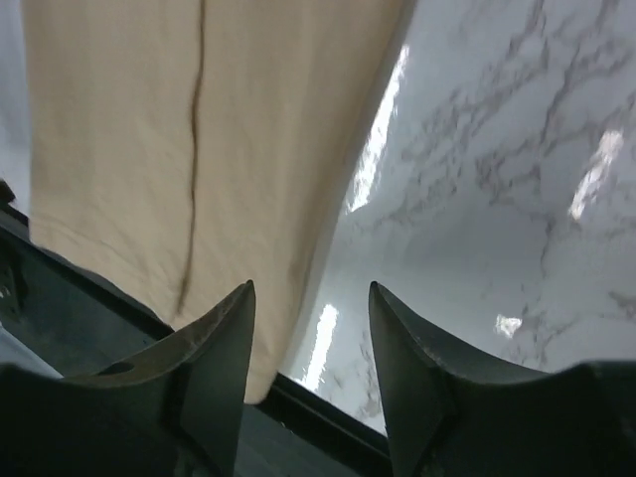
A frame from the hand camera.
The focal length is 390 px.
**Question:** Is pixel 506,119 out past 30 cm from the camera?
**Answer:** No

